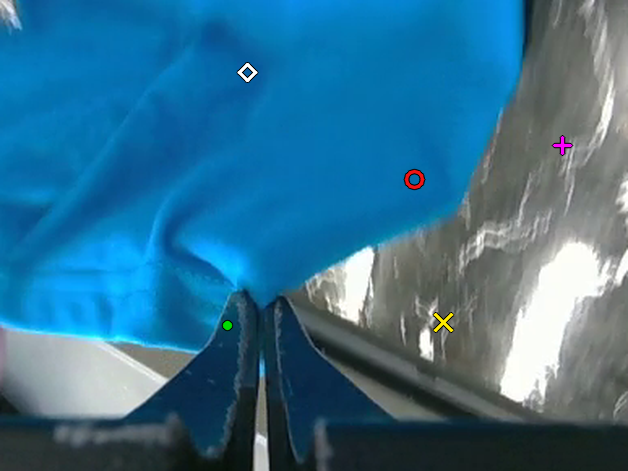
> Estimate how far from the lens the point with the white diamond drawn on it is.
Around 22.8 centimetres.
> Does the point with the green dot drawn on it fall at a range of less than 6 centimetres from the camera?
No.
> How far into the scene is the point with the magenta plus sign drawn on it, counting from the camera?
Around 20.3 centimetres.
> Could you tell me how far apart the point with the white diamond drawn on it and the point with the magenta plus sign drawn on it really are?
Around 10.9 centimetres.
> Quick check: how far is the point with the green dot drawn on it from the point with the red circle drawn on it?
Around 9.3 centimetres.
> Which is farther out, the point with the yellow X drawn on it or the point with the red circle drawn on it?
The point with the yellow X drawn on it.
